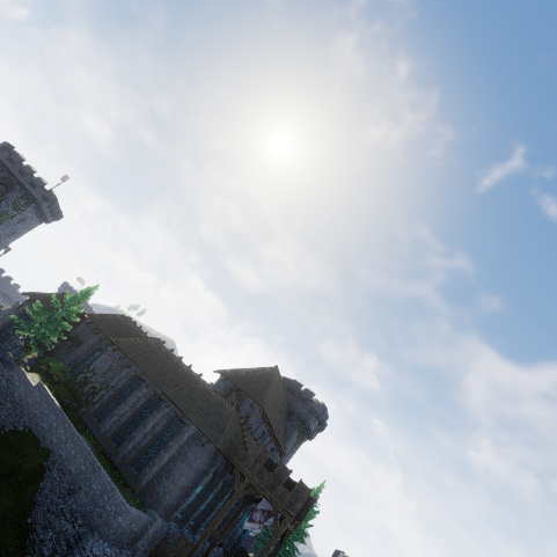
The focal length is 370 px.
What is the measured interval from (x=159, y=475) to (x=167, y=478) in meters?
0.73

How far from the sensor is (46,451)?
24.9 metres

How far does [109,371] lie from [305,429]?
99.2 feet

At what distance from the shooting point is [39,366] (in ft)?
126

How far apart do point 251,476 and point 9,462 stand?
54.3 ft

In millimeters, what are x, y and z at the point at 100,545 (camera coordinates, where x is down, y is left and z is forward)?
(14954, 10085, 20589)

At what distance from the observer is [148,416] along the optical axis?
3016 centimetres

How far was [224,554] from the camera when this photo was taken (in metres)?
39.5

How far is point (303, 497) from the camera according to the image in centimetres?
2689

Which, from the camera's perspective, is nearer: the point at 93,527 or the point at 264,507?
the point at 93,527

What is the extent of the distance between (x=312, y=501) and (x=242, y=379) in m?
15.2

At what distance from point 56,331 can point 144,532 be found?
64.4 feet

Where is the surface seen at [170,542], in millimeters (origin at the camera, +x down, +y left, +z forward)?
(19991, 8312, 28187)

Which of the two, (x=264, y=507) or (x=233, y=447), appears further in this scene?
(x=233, y=447)

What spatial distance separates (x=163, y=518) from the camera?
27.1 metres

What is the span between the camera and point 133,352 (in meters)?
34.8

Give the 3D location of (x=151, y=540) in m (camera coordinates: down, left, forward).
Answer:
(17.90, 8.85, 25.38)

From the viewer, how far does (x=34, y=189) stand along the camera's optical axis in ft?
191

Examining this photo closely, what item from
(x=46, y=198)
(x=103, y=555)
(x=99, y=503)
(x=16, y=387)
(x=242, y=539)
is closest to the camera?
(x=103, y=555)

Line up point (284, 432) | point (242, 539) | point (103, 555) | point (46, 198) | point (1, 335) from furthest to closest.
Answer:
1. point (46, 198)
2. point (284, 432)
3. point (242, 539)
4. point (1, 335)
5. point (103, 555)

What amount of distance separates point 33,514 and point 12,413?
8.40 metres

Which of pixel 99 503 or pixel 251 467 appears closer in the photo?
pixel 99 503

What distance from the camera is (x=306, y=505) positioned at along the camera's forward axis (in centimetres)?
2929
